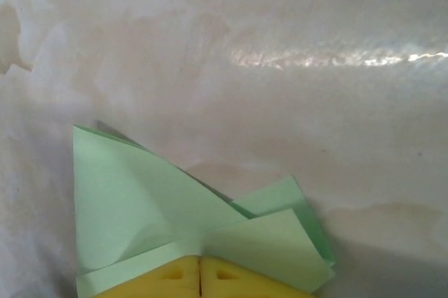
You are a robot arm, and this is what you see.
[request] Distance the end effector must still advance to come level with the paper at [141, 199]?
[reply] 0.7 inches
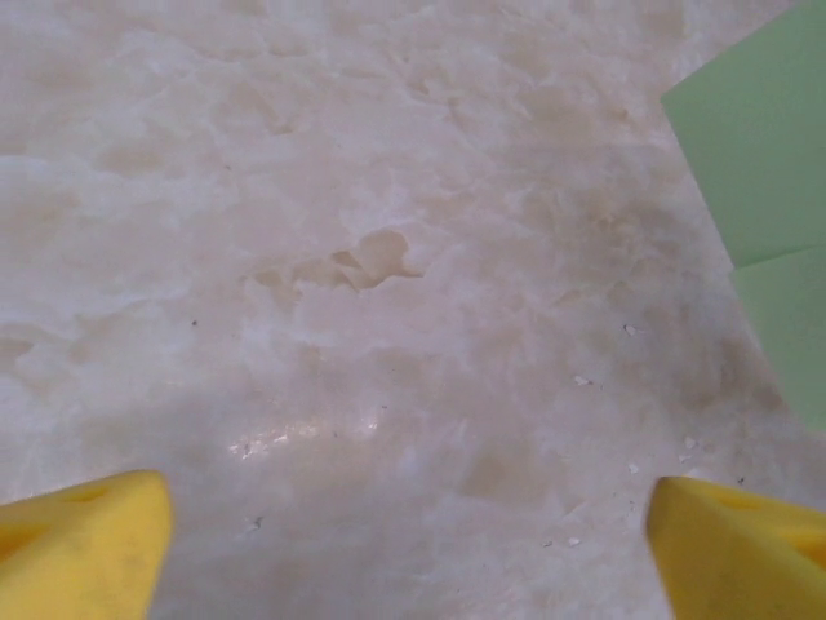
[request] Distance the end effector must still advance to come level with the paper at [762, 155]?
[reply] 6.6 inches
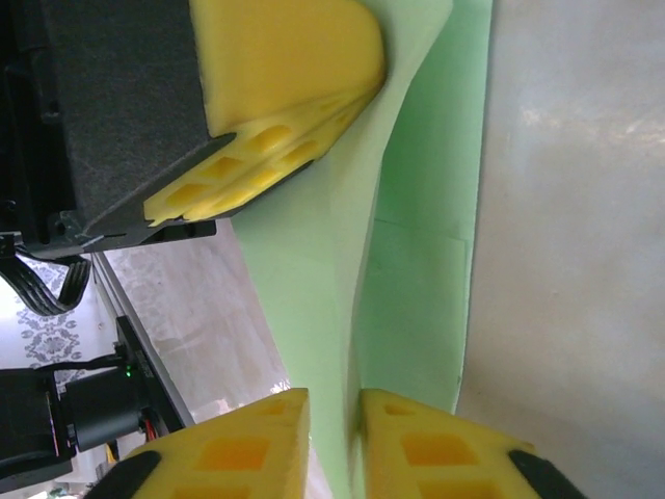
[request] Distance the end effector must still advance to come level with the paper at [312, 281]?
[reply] 1.7 inches
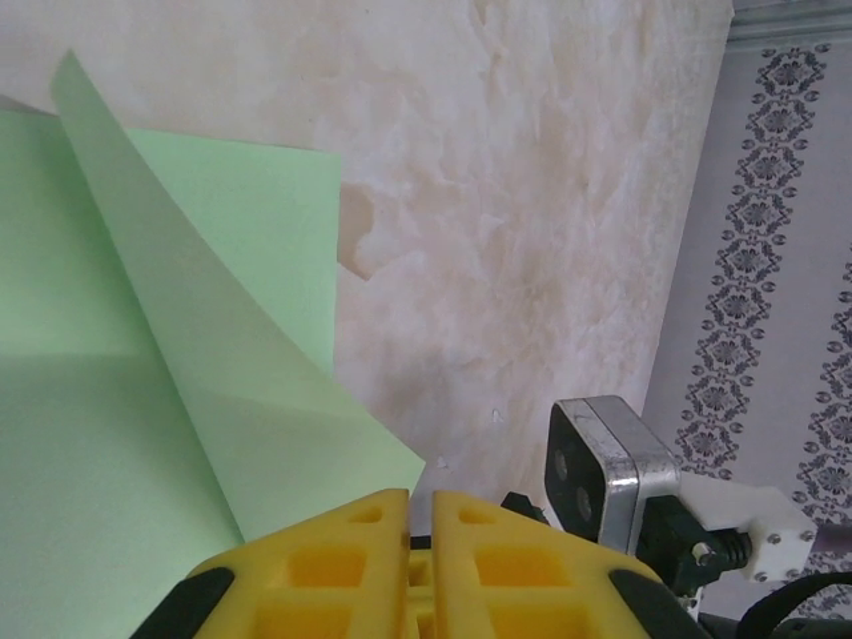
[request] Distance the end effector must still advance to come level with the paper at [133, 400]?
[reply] 1.0 inches
